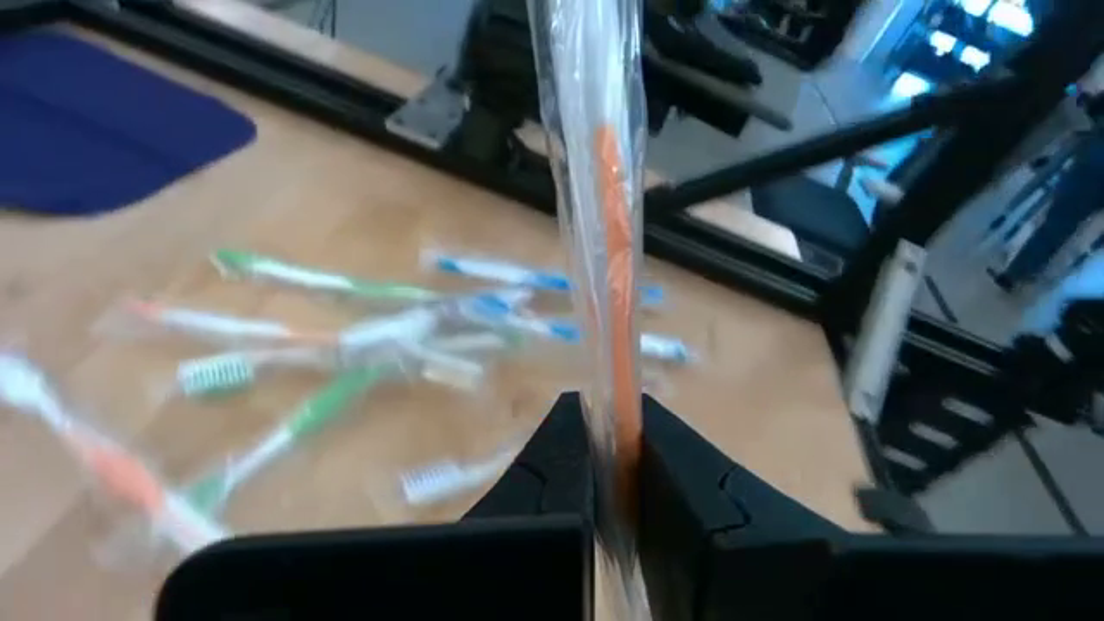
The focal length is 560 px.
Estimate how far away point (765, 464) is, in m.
0.368
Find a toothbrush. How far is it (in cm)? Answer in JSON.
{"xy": [238, 264], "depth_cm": 33.8}
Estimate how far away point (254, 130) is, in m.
0.443
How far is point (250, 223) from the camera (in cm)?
36.7
